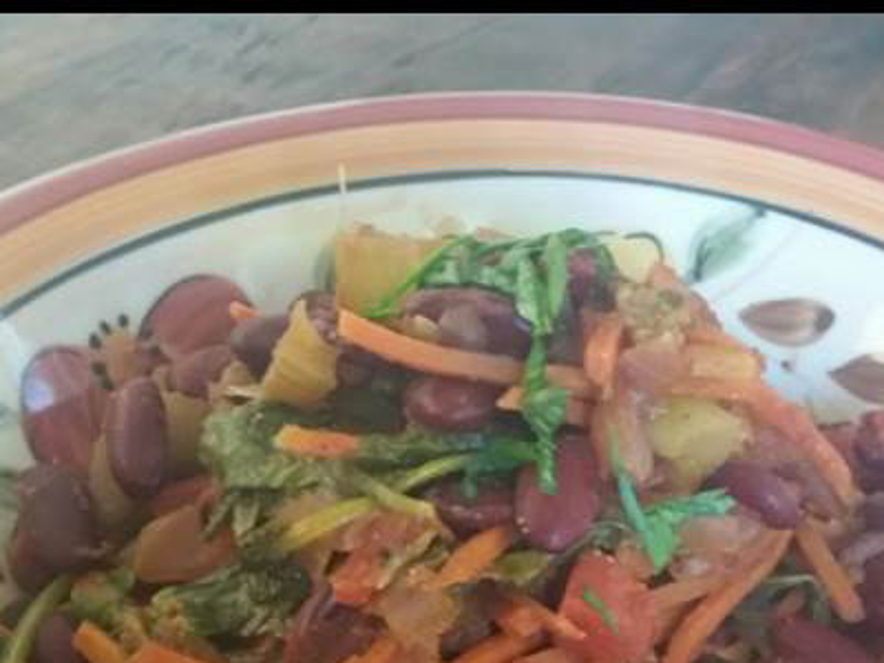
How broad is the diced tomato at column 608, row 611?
1.3 cm.
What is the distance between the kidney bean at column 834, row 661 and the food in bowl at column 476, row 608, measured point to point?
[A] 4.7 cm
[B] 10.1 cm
A
